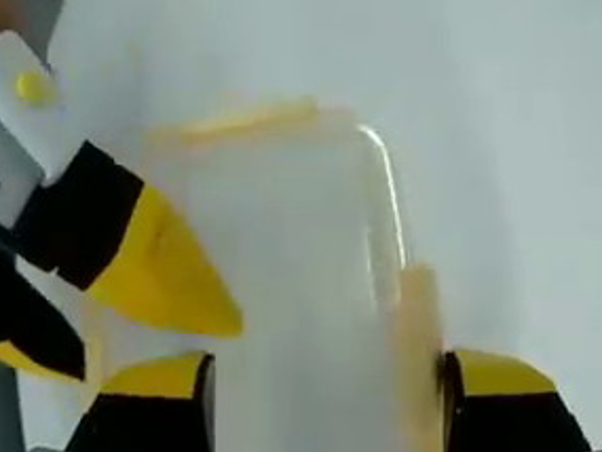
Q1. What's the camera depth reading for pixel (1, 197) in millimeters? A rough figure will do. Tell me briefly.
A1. The z-distance from the camera to pixel (1, 197) is 73 millimetres.

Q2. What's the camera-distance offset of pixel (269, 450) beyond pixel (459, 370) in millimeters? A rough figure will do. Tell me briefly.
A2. Relative to pixel (459, 370), pixel (269, 450) is further back by 98 millimetres.

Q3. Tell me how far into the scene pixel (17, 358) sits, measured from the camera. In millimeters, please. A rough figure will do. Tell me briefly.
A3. Pixel (17, 358) sits 126 millimetres from the camera.

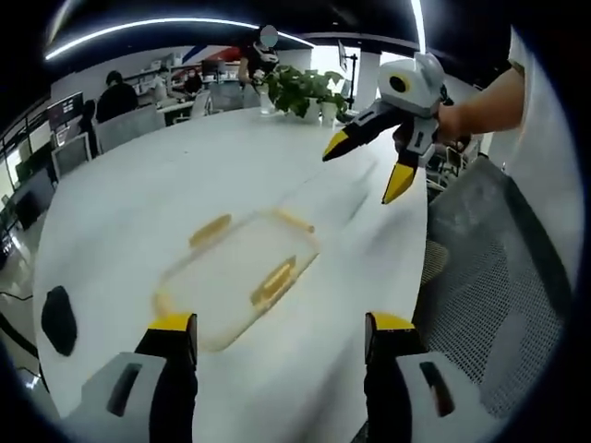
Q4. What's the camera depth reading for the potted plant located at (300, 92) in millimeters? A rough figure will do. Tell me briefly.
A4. The z-distance from the camera to the potted plant located at (300, 92) is 678 millimetres.

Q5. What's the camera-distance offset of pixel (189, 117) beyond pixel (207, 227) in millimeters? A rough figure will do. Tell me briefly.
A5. Relative to pixel (207, 227), pixel (189, 117) is further back by 2091 millimetres.

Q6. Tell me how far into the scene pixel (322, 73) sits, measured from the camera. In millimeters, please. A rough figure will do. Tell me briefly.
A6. Pixel (322, 73) sits 697 millimetres from the camera.

